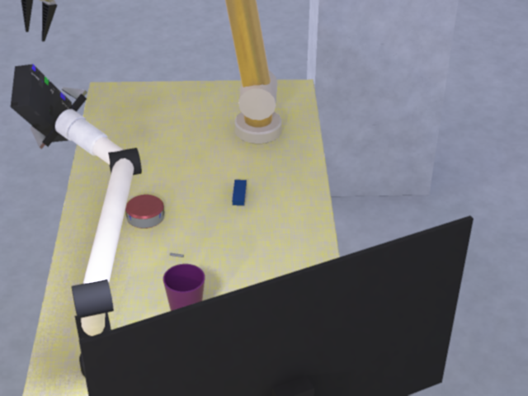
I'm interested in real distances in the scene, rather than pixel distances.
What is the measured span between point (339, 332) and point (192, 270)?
0.536m

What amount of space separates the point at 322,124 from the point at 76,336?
5.689 feet

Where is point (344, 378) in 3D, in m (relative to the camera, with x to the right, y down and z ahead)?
(0.121, 0.271, 1.379)

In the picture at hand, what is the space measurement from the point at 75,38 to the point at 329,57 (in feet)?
5.896

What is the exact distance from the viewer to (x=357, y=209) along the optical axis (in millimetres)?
3468

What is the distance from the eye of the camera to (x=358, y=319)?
131.0 cm

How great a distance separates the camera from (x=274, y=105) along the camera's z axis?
2209mm

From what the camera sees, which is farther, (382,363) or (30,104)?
(30,104)

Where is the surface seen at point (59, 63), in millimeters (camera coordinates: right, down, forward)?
(-956, -628, 4302)

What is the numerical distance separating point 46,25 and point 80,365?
85.8cm

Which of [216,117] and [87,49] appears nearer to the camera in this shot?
[216,117]

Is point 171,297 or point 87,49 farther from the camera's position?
point 87,49

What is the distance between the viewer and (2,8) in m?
4.737

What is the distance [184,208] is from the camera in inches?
81.68

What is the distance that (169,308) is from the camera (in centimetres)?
182.8

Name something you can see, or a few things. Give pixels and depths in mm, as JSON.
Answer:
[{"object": "box", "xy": [37, 99], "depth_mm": 1843}, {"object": "cup", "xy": [184, 282], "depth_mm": 1800}]

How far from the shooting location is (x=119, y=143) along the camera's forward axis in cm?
227.3

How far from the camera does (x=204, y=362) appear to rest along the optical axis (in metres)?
1.218
